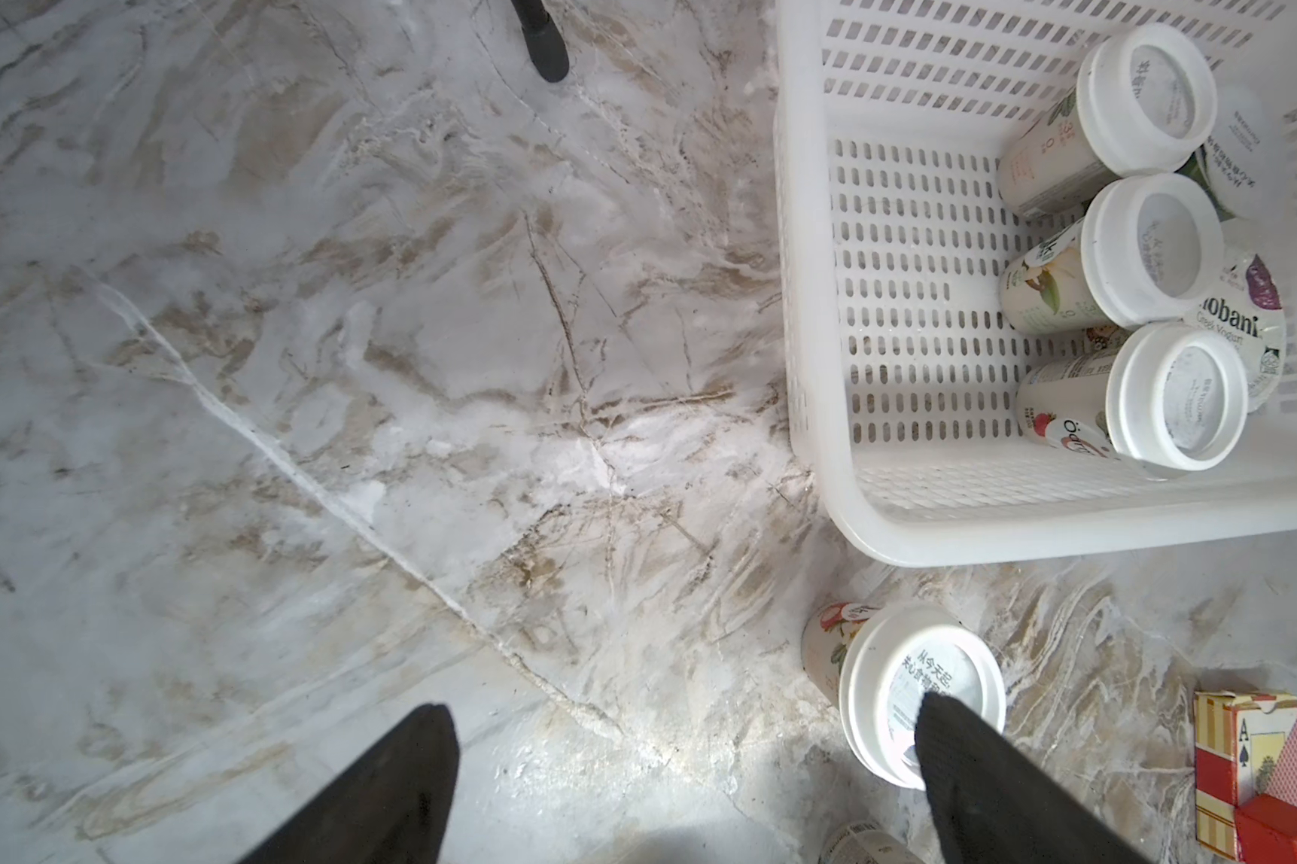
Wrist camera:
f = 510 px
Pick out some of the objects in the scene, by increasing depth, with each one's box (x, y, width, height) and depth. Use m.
white lidded cup: [802, 603, 204, 186], 0.205 m
white lidded cup: [1016, 321, 232, 158], 0.233 m
white lidded cup: [997, 23, 219, 196], 0.254 m
white lidded cup: [1000, 174, 224, 160], 0.254 m
yogurt cup: [1178, 85, 106, 136], 0.273 m
yogurt cup: [1087, 218, 199, 195], 0.286 m

